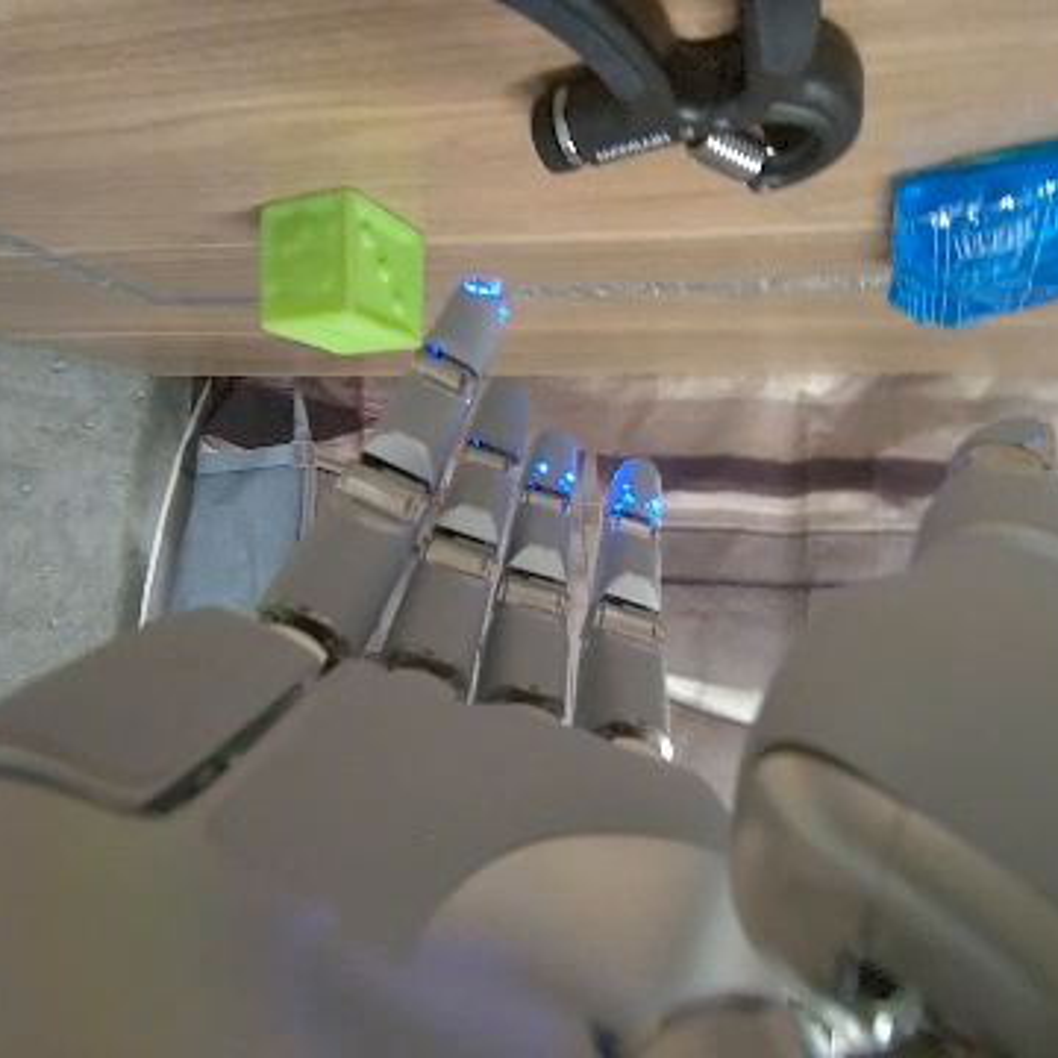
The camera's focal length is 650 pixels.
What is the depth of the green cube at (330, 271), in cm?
29.9
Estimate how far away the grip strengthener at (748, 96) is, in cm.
19.7
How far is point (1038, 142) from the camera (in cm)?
24.1
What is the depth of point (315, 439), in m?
0.74
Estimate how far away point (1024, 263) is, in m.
0.28
